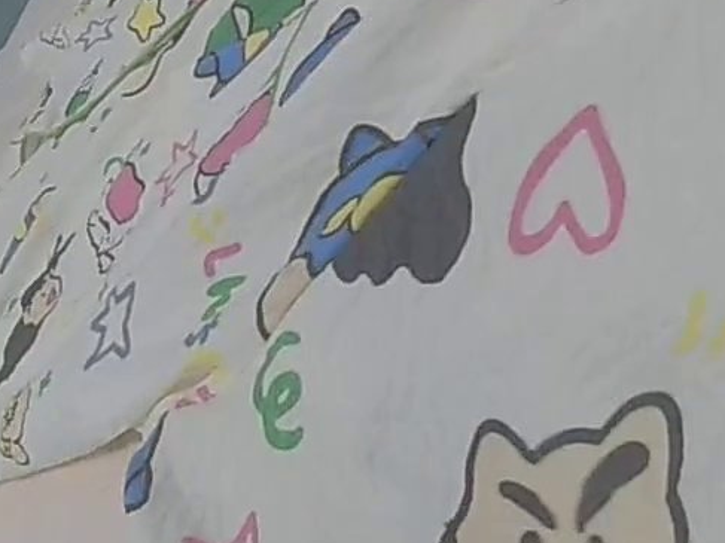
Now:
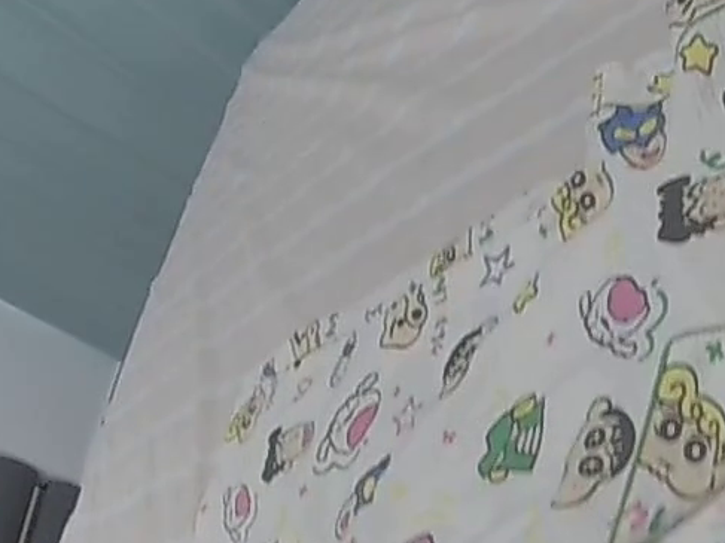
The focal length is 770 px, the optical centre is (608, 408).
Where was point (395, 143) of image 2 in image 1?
out of view
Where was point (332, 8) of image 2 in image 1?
out of view
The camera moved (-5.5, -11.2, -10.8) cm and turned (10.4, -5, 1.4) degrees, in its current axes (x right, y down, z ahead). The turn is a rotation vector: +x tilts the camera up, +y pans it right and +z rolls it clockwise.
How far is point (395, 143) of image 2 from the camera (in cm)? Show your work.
In image 1: out of view, so can't triangulate
Estimated depth: about 65.3 cm
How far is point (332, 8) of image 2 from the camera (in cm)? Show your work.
In image 1: out of view, so can't triangulate
Estimated depth: about 109.0 cm
